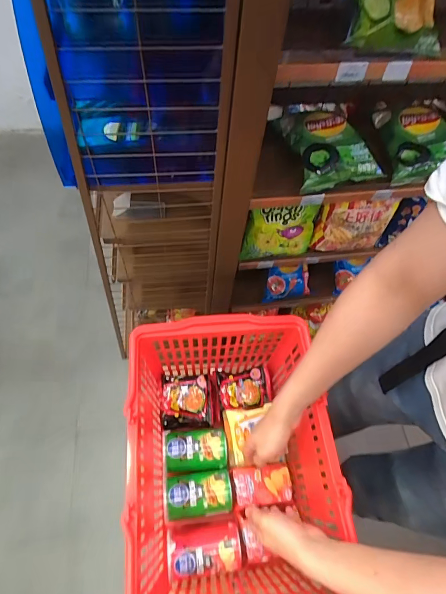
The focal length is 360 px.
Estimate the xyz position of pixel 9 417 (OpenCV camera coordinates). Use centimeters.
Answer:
(-77.4, 43.7, 131.9)

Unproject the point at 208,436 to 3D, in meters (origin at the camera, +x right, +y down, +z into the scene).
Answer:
(-0.026, 0.248, 0.644)

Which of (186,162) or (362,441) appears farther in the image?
(362,441)

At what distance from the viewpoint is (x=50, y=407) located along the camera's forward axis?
4.358 feet

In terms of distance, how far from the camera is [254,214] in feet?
2.63

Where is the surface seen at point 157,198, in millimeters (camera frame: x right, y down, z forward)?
(-108, -161, 597)

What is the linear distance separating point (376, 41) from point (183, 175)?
1.222 ft

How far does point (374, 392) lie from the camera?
0.74m

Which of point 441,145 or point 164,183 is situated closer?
point 164,183

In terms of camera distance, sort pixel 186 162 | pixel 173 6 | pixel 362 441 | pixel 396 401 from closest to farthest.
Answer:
pixel 173 6 < pixel 186 162 < pixel 396 401 < pixel 362 441

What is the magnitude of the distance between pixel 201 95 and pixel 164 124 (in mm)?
61

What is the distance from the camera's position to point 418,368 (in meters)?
0.59

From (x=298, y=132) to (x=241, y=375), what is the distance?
19.59 inches

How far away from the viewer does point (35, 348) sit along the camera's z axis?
137.2 centimetres

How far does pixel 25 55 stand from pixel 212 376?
562 millimetres

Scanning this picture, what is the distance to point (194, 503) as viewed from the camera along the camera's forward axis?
0.59 meters

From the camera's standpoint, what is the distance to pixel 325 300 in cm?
123.5

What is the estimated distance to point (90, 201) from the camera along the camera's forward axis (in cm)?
58.4

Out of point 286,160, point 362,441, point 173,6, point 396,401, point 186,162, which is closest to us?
point 173,6

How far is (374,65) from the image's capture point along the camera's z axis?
584mm

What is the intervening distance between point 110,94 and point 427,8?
1.777ft

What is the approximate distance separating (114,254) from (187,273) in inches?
6.99
